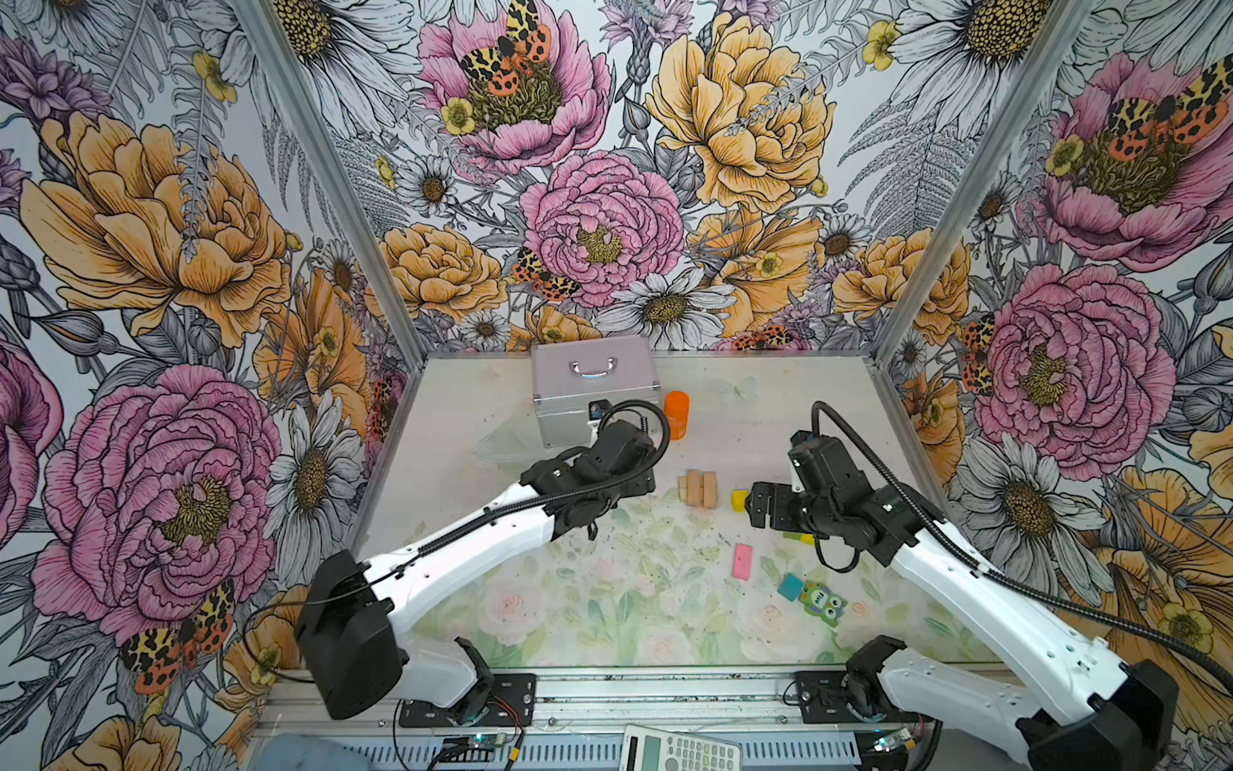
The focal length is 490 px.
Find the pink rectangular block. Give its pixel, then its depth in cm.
(742, 557), 90.7 cm
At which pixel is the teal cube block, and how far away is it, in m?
(789, 586), 0.866 m
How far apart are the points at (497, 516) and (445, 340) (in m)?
0.873
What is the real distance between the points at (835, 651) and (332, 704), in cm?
72.6
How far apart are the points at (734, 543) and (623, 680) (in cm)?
30.9
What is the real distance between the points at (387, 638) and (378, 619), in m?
0.018
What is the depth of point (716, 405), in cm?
113.6
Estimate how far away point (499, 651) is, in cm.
80.4
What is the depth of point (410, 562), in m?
0.449
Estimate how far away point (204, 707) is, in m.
0.650
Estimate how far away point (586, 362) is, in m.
0.995
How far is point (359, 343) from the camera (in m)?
1.021
